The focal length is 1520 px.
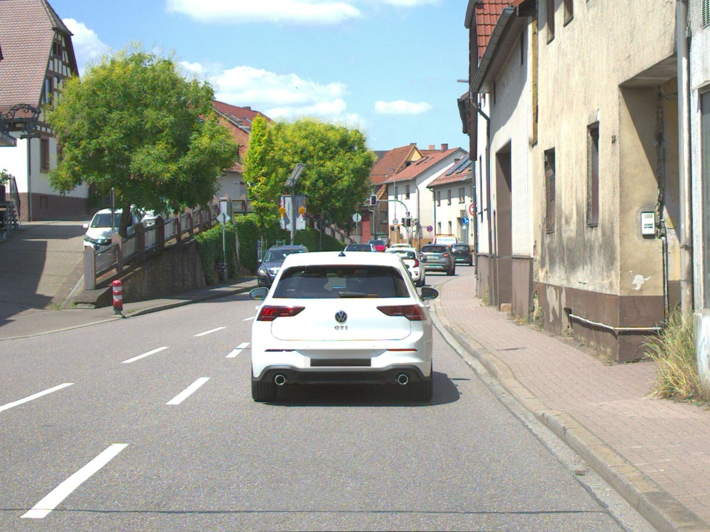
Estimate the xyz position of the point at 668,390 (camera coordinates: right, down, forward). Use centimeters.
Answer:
(268, 106, 1299)

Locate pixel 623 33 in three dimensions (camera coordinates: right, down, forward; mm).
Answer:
(3009, -2591, 16974)

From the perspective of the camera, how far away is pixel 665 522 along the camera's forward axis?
796cm

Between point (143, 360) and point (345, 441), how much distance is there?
867 centimetres

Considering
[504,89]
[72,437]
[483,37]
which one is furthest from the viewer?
[483,37]

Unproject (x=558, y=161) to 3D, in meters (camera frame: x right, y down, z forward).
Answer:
(3.02, -1.55, 22.50)

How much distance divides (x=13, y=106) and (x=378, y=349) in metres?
58.2

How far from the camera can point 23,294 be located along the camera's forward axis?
129ft

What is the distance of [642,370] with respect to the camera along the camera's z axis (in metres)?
16.2

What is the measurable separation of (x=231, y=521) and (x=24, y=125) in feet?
180

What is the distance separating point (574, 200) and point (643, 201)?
4396mm

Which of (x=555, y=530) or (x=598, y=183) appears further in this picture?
(x=598, y=183)

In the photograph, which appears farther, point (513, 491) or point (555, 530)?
point (513, 491)

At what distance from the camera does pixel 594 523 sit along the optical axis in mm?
8278

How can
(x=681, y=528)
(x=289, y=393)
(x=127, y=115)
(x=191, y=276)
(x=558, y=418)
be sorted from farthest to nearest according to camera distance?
(x=191, y=276) > (x=127, y=115) > (x=289, y=393) > (x=558, y=418) > (x=681, y=528)

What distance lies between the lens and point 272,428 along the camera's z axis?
12.4m

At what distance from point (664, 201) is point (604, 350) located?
2.51 m

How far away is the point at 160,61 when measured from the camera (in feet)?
148

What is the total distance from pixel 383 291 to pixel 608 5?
6130mm

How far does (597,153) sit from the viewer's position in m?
18.9

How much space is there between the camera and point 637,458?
10.00 meters

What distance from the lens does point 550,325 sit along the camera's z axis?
943 inches

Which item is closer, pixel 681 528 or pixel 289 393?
pixel 681 528
